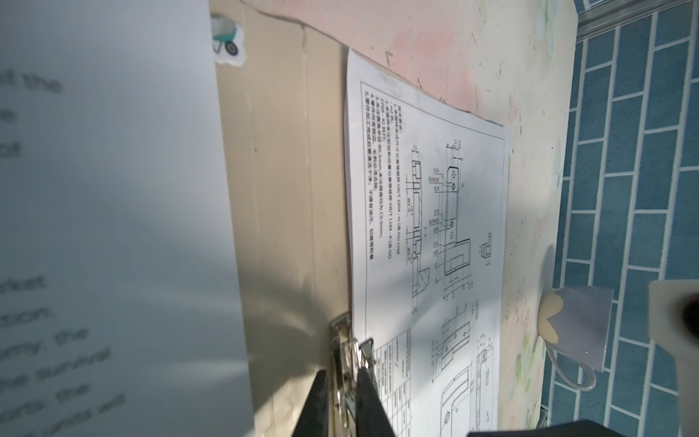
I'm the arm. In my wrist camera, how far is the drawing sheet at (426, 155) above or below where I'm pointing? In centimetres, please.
6.2 cm up
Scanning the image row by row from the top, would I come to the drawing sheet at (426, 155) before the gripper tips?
yes
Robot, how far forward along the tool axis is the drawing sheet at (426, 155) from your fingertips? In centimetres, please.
9.2 cm
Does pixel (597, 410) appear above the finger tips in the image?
no
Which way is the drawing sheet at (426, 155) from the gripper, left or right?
right
